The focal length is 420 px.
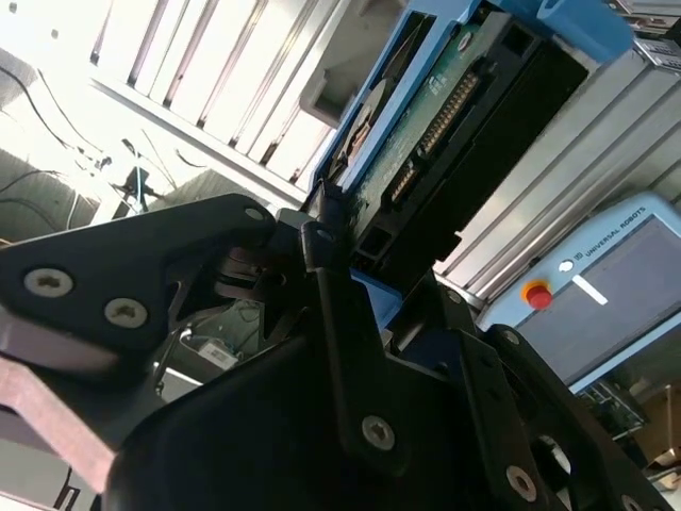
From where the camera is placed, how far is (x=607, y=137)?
472 mm

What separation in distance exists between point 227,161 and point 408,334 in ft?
1.370

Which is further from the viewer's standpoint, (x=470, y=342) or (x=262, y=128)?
(x=262, y=128)

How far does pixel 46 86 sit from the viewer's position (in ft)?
4.112

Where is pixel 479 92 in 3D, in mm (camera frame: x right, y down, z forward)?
(34, -39, 101)

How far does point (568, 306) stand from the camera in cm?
56.2

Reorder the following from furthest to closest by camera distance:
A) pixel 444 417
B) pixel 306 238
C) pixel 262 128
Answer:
1. pixel 262 128
2. pixel 306 238
3. pixel 444 417

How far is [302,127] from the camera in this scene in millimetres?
470

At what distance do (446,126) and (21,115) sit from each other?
1.609m

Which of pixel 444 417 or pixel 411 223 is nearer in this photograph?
pixel 444 417

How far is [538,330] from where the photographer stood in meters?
0.585

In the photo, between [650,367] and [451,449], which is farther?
[650,367]

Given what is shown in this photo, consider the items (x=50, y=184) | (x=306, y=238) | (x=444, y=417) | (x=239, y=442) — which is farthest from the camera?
(x=50, y=184)

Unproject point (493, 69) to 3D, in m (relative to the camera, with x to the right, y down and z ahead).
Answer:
(0.036, -0.043, 0.098)

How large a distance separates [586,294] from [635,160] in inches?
6.93

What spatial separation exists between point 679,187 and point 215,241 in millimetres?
604

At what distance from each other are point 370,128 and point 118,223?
10.8 centimetres

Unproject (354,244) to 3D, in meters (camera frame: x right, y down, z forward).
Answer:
(0.005, -0.003, 0.123)

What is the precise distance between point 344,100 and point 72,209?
1380 mm

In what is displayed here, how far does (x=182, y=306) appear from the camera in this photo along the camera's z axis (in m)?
0.094

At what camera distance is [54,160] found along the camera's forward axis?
1.366 metres

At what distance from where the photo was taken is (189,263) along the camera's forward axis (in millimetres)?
91

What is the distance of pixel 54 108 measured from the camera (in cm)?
128.4
